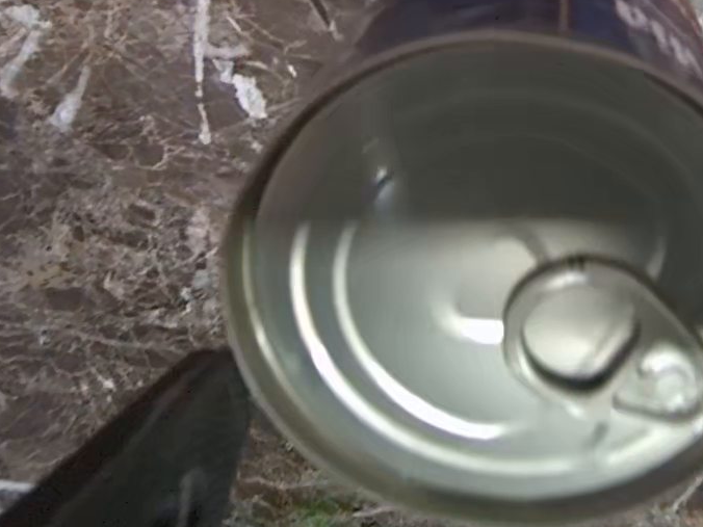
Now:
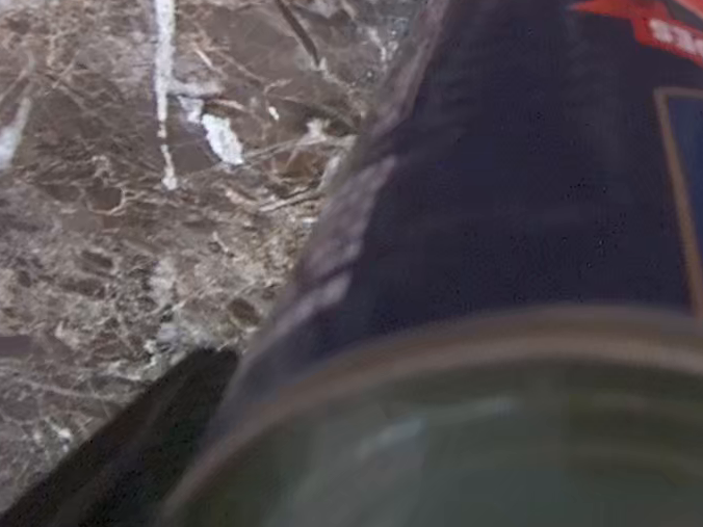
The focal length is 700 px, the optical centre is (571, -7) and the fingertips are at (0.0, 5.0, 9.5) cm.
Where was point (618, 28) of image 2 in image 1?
out of view
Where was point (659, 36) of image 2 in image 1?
out of view
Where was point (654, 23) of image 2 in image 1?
out of view
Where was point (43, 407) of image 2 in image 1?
[90, 358]
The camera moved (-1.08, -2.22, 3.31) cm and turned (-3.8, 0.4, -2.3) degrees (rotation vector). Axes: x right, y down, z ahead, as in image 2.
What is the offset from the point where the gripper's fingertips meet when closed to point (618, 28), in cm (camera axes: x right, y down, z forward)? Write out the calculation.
In image 1: out of view, so can't triangulate
Estimated depth ≈ 8.5 cm
Right of the camera = (x - centre x) · depth / focal length = (618 - 571) · 8.5 / 700 = 0.6 cm
Down from the camera = (y - centre y) · depth / focal length = (28 - (-7)) · 8.5 / 700 = 0.4 cm
From the fingertips = (right, down, depth) - fingertips = (0.6, 0.4, 8.5) - (0.0, 5.0, 9.5) = (0.6, -4.6, -1.0) cm
Between the fingers? no
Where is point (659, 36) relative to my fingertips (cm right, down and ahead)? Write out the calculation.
In image 1: out of view, so can't triangulate
Estimated depth ≈ 8.5 cm
Right of the camera = (x - centre x) · depth / focal length = (659 - 571) · 8.5 / 700 = 1.1 cm
Down from the camera = (y - centre y) · depth / focal length = (36 - (-7)) · 8.5 / 700 = 0.5 cm
From the fingertips = (right, down, depth) - fingertips = (1.1, 0.5, 8.5) - (0.0, 5.0, 9.5) = (1.1, -4.5, -1.0) cm
Between the fingers? no
